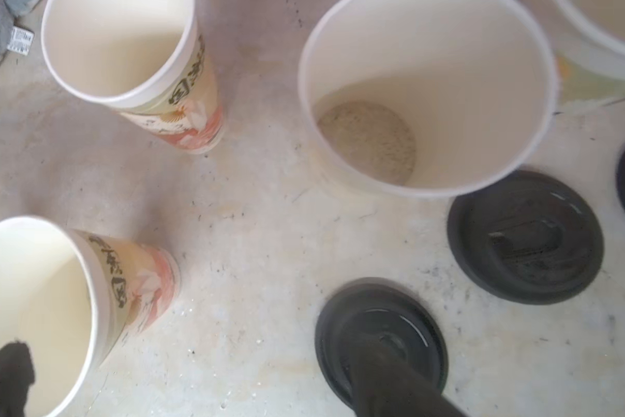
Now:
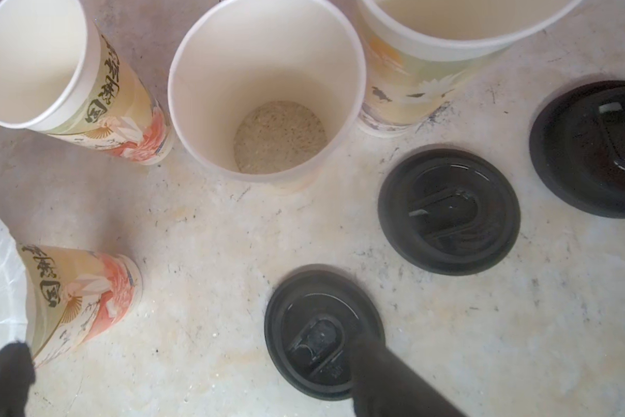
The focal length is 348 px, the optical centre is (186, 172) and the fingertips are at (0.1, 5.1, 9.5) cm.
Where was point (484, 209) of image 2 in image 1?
[568, 239]
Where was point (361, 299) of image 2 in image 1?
[426, 319]
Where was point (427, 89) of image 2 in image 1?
[566, 109]
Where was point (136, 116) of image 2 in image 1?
[207, 101]
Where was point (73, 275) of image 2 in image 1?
[134, 271]
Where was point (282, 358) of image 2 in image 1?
[337, 372]
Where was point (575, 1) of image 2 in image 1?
out of view
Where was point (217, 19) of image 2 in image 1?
[360, 0]
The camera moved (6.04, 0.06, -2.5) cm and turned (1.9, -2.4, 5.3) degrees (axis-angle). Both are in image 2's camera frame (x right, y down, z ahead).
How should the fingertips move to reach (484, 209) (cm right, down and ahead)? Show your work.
In image 1: (568, 239)
Lens distortion: small
Without the rotation = (568, 239) rotated by (-1.9, 2.4, -5.3) degrees = (609, 216)
Disparity in x = 609 − 484 = 125 px
Pixels from centre = 609 − 186 = 423 px
Depth = (focal length × move right − pixels from centre × move ahead) ÷ disparity = (348 × 6.04 − 423 × (-2.5)) ÷ 125 = (2101.92 − (-1057.5)) ÷ 125 = 3159.42 ÷ 125 = 25.3 cm
Right of the camera = (x − centre x) × depth ÷ focal length = (484 − 186) × 25.3 ÷ 348 = 21.7 cm
Down from the camera = (y − centre y) × depth ÷ focal length = (209 − 172) × 25.3 ÷ 348 = 2.7 cm
From the fingertips = (right, down, depth) − fingertips = (21.7, 2.7, 25.3) − (0.1, 5.1, 9.5) = (21.6, -2.4, 15.8) cm
If I closed now, would that point be between the fingertips? no
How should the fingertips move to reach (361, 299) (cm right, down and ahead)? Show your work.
In image 1: (426, 319)
Lens distortion: small
Without the rotation = (426, 319) rotated by (-1.9, 2.4, -5.3) degrees = (466, 313)
Disparity in x = 466 − 361 = 105 px
Pixels from centre = 466 − 186 = 280 px
Depth = (focal length × move right − pixels from centre × move ahead) ÷ disparity = (348 × 6.04 − 280 × (-2.5)) ÷ 105 = (2101.92 − (-700)) ÷ 105 = 2801.92 ÷ 105 = 26.7 cm
Right of the camera ≈ 13.4 cm
Down from the camera ≈ 9.1 cm
From the fingertips = (right, down, depth) − fingertips = (13.4, 9.1, 26.7) − (0.1, 5.1, 9.5) = (13.3, 4.0, 17.2) cm
If I closed now, would that point be between the fingertips? no
